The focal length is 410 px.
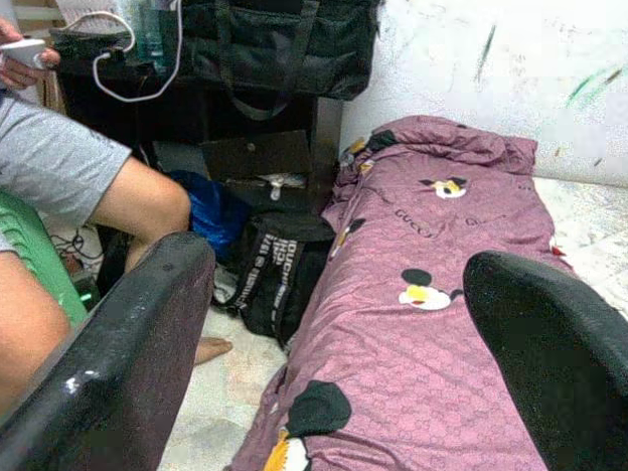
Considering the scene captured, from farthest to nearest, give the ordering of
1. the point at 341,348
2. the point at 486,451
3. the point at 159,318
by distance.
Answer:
the point at 341,348
the point at 486,451
the point at 159,318

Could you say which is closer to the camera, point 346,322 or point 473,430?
point 473,430

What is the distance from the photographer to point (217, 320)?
1.242m

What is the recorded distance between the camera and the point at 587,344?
0.200 feet

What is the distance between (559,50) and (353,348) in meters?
1.085

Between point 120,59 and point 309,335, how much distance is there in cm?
87.9

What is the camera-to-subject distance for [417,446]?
1.481 ft

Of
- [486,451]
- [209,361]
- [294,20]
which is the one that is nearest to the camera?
[486,451]

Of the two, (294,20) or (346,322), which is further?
(294,20)

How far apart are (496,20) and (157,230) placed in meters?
1.070

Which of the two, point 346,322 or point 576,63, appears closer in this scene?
point 346,322

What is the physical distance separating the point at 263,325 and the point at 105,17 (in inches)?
37.56

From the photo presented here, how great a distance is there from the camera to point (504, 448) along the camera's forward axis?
45.5 cm

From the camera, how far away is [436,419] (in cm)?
48.8

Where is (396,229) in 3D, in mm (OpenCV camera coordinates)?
(176, -12, 882)

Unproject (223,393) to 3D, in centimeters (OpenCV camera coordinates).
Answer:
(-22.3, 39.1, 101.5)

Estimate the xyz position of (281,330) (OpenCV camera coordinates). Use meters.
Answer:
(-0.091, 0.265, 1.142)

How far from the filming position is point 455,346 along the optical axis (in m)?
0.592

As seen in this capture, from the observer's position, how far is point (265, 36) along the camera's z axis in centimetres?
89.2

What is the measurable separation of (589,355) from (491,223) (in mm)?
932

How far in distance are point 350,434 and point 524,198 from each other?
32.80 inches

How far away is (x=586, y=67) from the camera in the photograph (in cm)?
115.0

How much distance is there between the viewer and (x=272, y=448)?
0.534m
